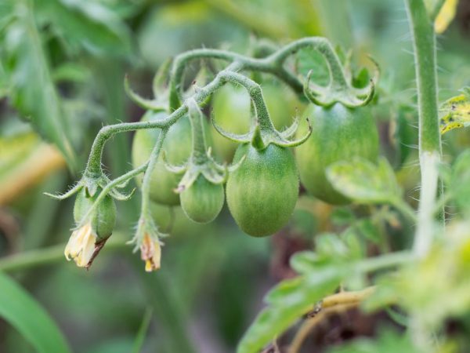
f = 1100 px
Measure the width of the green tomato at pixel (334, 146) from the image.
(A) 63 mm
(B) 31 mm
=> (B)
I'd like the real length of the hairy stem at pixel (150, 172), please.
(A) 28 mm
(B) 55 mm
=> (A)
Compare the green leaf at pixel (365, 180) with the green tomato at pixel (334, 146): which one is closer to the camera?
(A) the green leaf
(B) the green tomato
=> (A)
